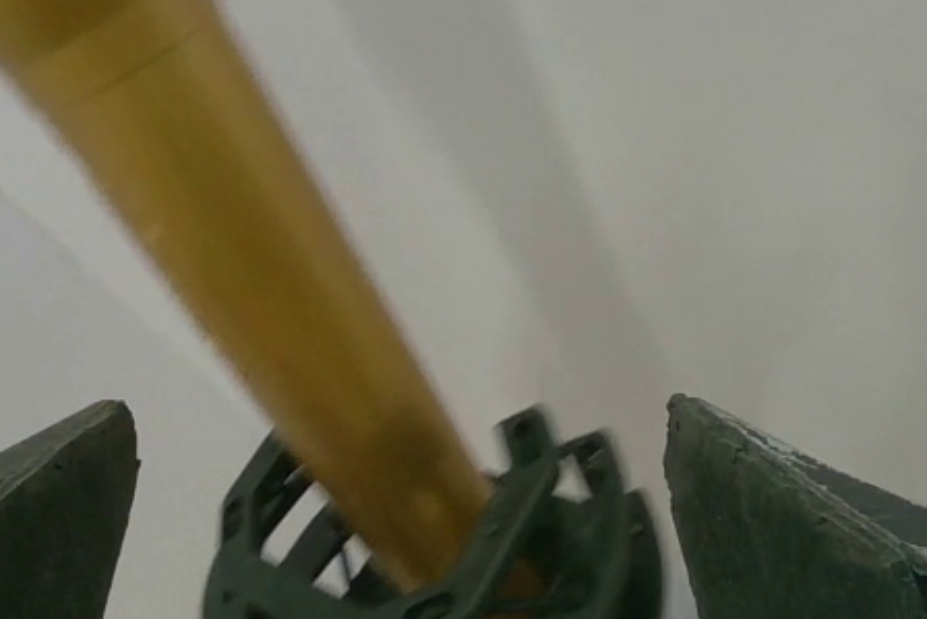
Operator check: the gold microphone at (232, 239) left or right of TCP? Answer: left
How far must I push the gripper forward so the fingertips line up with the gold microphone at (232, 239)? Answer: approx. 2.9 centimeters
